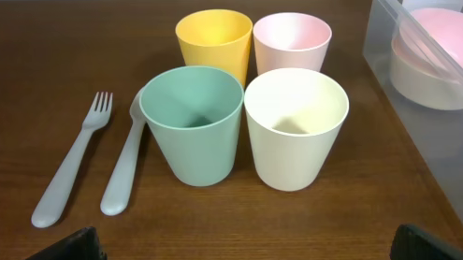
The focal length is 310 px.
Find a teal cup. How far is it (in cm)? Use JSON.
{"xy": [192, 96], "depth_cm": 27.0}
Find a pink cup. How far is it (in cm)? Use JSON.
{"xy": [292, 35], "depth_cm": 33.2}
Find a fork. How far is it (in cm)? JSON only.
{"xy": [50, 205], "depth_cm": 25.0}
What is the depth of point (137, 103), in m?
0.348
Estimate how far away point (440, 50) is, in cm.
24.6
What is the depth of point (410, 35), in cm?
28.3
